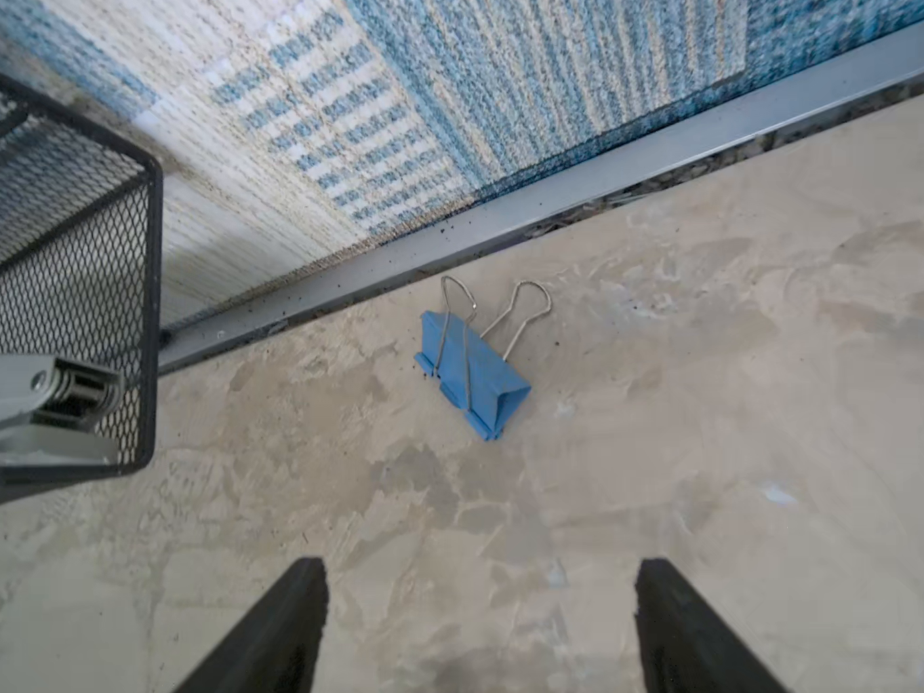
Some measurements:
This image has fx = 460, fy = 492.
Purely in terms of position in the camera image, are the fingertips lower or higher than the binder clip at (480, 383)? lower
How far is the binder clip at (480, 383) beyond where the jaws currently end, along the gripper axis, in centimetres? 8.2
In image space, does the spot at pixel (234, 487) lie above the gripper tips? yes
